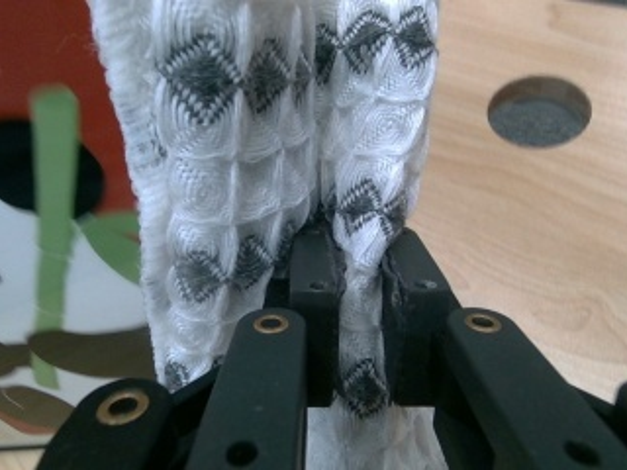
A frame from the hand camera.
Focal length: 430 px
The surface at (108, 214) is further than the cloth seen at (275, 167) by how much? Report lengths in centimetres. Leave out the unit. 2.7
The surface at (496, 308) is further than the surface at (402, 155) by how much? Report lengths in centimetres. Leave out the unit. 10.3
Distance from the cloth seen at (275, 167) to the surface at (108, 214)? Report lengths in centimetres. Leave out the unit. 5.4
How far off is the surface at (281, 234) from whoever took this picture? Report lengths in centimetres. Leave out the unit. 9.0
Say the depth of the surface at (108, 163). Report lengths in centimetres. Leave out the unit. 9.5
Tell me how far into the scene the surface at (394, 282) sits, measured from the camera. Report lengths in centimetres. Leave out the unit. 8.1
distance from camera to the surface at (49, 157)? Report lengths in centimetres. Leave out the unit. 9.8
